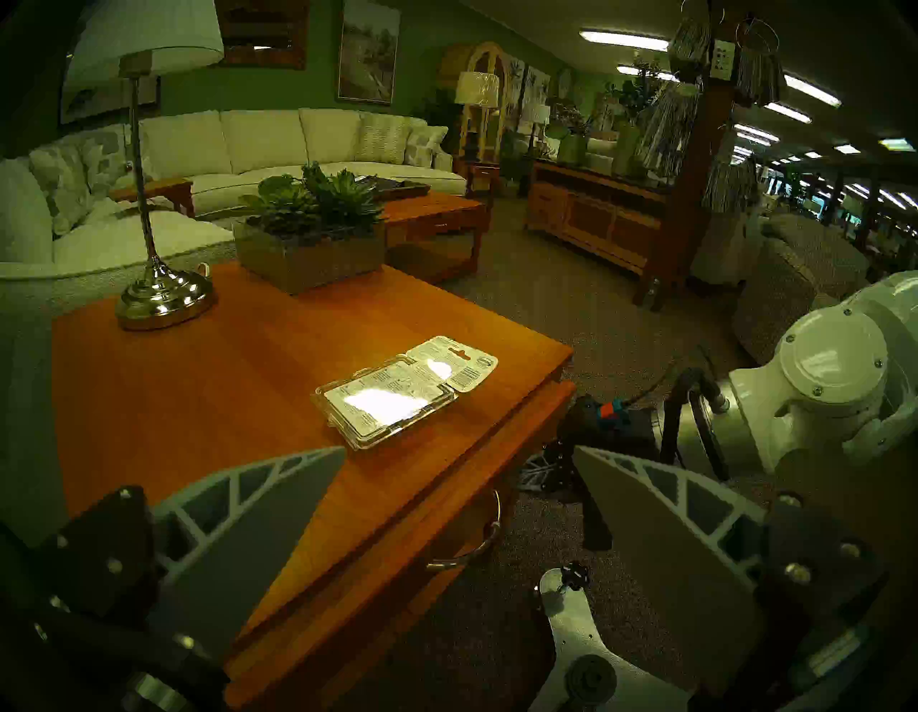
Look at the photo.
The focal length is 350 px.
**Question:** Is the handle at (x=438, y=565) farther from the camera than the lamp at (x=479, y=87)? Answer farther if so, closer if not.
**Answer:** Closer.

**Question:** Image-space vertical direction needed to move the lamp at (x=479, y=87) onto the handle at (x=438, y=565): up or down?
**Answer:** Down.

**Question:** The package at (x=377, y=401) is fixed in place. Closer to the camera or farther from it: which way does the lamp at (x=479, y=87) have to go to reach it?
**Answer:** Closer.

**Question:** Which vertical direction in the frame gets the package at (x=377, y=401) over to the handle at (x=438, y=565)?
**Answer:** Down.

